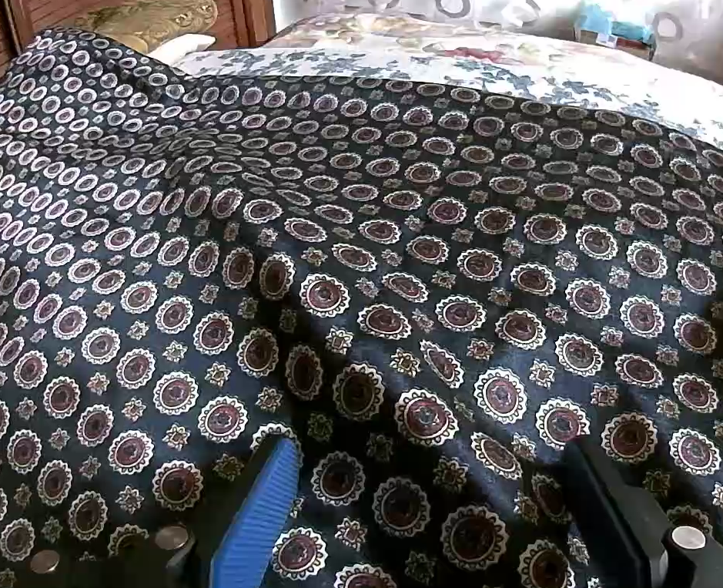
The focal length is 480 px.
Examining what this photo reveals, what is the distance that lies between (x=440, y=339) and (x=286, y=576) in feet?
0.280

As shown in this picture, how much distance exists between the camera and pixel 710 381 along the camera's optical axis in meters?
0.125

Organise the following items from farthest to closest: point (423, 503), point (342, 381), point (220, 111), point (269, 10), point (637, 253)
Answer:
point (269, 10)
point (220, 111)
point (637, 253)
point (342, 381)
point (423, 503)

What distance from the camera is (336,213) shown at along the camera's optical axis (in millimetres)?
199

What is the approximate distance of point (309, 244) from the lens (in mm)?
174

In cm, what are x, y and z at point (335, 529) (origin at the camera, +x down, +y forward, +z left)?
(6.1, 11.5, 0.8)

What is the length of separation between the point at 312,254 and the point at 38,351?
4.83 inches

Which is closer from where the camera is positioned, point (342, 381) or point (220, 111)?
point (342, 381)

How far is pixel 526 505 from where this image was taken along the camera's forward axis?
10.5cm

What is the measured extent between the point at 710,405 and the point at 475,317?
8.5 cm

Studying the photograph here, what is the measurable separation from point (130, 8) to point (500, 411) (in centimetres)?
53.2

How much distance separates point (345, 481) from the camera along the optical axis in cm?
12.2

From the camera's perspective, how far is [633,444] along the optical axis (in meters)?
0.120

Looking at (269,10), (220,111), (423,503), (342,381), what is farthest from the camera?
(269,10)

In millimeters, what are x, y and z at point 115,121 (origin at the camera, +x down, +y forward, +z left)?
(-123, 295, 178)

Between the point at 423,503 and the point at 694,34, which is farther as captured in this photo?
the point at 694,34

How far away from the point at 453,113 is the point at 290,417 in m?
0.187

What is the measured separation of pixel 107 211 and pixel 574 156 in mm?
240

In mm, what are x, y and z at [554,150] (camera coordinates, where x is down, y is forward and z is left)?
(-73, 217, -94)

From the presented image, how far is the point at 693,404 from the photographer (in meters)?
0.122

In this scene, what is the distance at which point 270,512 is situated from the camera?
3.72 inches

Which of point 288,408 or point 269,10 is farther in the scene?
point 269,10

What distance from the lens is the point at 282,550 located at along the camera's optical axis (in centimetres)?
11.1
